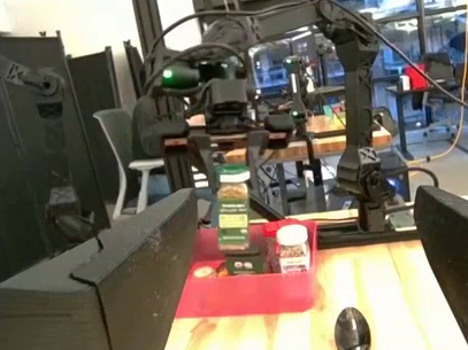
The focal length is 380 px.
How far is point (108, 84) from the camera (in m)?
3.496
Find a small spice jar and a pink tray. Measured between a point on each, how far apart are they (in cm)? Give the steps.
Small spice jar: at (290, 249), depth ~ 54.7 cm
Pink tray: at (259, 284), depth ~ 53.4 cm
Offset in the image plane ~ 6.4 cm
Depth offset = 54.7 - 53.4 = 1.3 cm
Distance = sqrt(offset in the image plane**2 + depth offset**2) = sqrt(6.4**2 + 1.3**2) = 6.5 cm
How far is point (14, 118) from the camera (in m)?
2.842
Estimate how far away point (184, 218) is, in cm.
9.2
